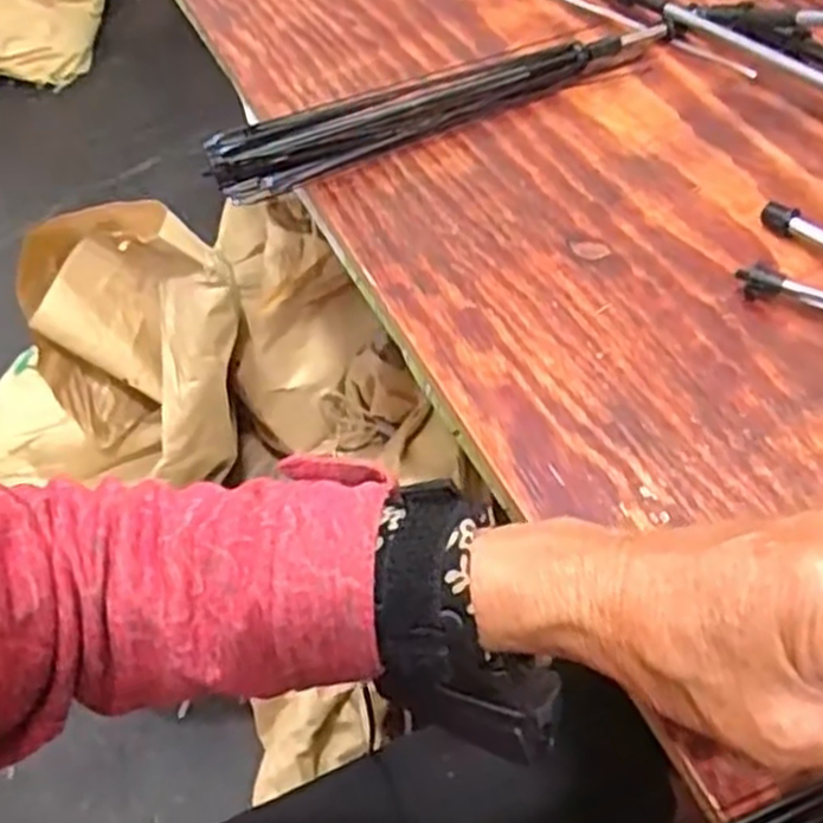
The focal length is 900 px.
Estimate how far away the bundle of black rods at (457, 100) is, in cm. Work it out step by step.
Endpoints: (211, 176), (669, 37)
True span: about 31.0 cm
Apparent span = sqrt((669 - 211)^2 + (176 - 37)^2) = 479 px
Distance = focal length * true span / apparent span = 900 * 31.0 / 479 = 58.2 cm
